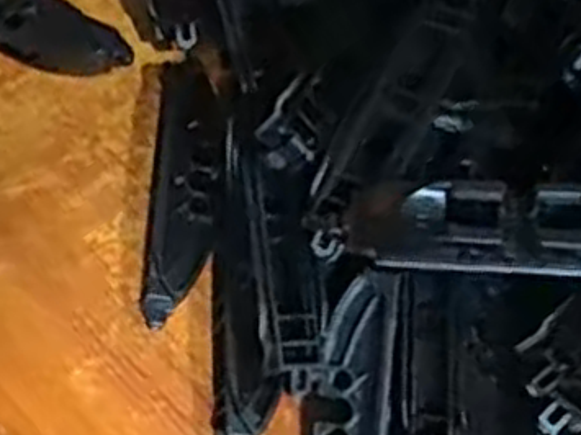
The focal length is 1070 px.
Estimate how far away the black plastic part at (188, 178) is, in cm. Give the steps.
Endpoints: (188, 58), (162, 326)
Actual span ≈ 7.8 cm
Span in pixels = sqrt((188 - 162)^2 + (326 - 58)^2) = 269 px
Depth = focal length * actual span / span in pixels = 1070 * 7.8 / 269 = 31.0 cm
